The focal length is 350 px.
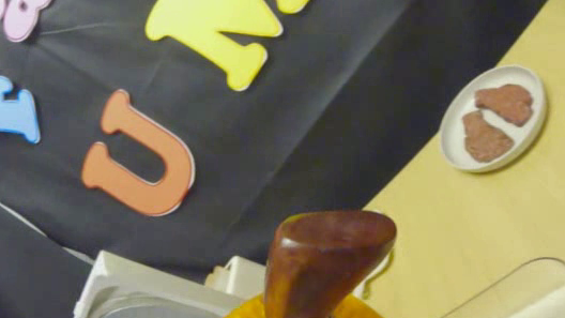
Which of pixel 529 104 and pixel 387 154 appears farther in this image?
pixel 387 154

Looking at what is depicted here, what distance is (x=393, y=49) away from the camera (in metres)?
0.629

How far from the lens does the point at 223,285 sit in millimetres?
666

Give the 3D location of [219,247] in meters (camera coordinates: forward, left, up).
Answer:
(0.910, 0.174, -0.279)

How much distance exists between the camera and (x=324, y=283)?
0.278ft

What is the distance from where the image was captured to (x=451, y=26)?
586mm

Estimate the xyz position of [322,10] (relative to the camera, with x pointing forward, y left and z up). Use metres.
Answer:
(0.620, -0.078, 0.335)

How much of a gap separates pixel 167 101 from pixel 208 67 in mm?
135

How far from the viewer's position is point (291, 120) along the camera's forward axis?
2.406ft

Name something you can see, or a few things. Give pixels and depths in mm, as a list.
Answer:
- plate [494, 119]: 477 mm
- wooden spoon [318, 269]: 82 mm

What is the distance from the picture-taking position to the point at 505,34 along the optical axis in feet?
1.875

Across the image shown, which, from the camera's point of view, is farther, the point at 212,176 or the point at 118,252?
the point at 118,252

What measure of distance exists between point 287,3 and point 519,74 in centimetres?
46.2

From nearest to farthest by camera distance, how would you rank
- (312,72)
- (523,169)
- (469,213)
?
1. (523,169)
2. (469,213)
3. (312,72)

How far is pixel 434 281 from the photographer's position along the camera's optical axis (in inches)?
16.87

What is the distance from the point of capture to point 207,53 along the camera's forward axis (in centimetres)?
69.8

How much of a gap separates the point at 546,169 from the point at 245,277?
0.590m

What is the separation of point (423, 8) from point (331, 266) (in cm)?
67.3
